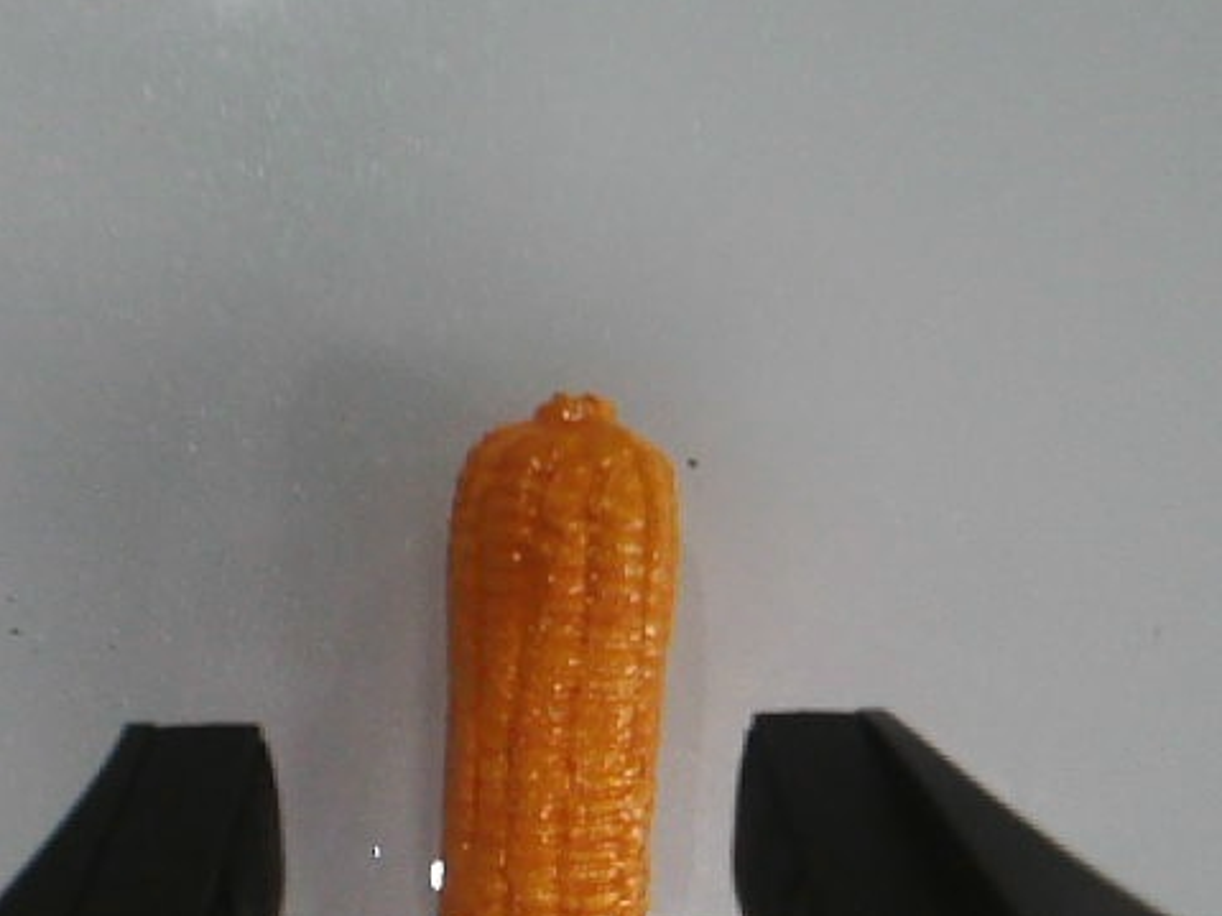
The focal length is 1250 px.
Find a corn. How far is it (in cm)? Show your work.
Pixel: (565, 552)
Edge pixels: (449, 752), (653, 758)
Span in pixels = √((653 - 449)² + (758 - 752)²) = 204 px
Real span ≈ 3.7 cm
Distance = focal length · real span / span in pixels = 1250 · 3.7 / 204 = 22.7 cm
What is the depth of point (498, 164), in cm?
27.4
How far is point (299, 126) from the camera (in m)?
0.276
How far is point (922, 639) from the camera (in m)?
0.262
